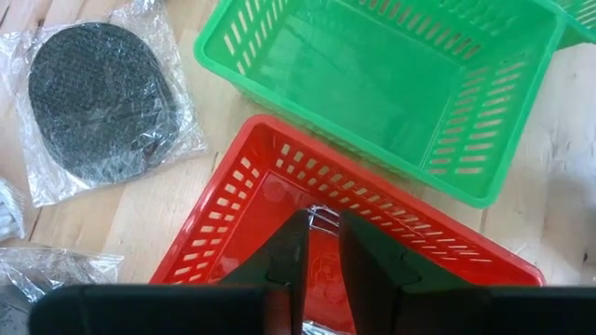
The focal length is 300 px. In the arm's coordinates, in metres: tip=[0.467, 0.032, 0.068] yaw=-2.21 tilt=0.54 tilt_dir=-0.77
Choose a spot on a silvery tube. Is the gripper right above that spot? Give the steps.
Silvery tube: pixel (322, 218)
Going straight down, the gripper lands at: (307, 224)
Error right in the picture ≈ 0.009 m
Error up in the picture ≈ 0.003 m
Picture right, in the arm's axes = (cos(yaw), sin(yaw)) = (cos(-2.21), sin(-2.21)) = (-0.597, -0.803)
Picture up, in the arm's axes = (-sin(yaw), cos(yaw)) = (0.803, -0.597)
Move = error right · picture right + error up · picture up = 0.009 · (-0.597, -0.803) + 0.003 · (0.803, -0.597) = (-0.003, -0.009) m
Goal = tip + move = (0.467, 0.032) + (-0.003, -0.009) = (0.464, 0.023) m
Length of the move = √((-0.003)² + (-0.009)²) = 0.009 m
Lined up (within 0.02 m)? 0.009 < 0.02, so yes
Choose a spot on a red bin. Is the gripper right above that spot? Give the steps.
Red bin: pixel (251, 191)
Going straight down, the gripper lands at: (307, 224)
Error right in the picture ≈ -0.034 m
Error up in the picture ≈ 0.019 m
Picture right, in the arm's axes = (cos(yaw), sin(yaw)) = (cos(-2.21), sin(-2.21)) = (-0.597, -0.803)
Picture up, in the arm's axes = (-sin(yaw), cos(yaw)) = (0.803, -0.597)
Move = error right · picture right + error up · picture up = -0.034 · (-0.597, -0.803) + 0.019 · (0.803, -0.597) = (0.036, 0.016) m
Goal = tip + move = (0.467, 0.032) + (0.036, 0.016) = (0.503, 0.048) m
Length of the move = √(0.036² + 0.016²) = 0.039 m
Lined up (within 0.02 m)? 0.039 ≥ 0.02, so no
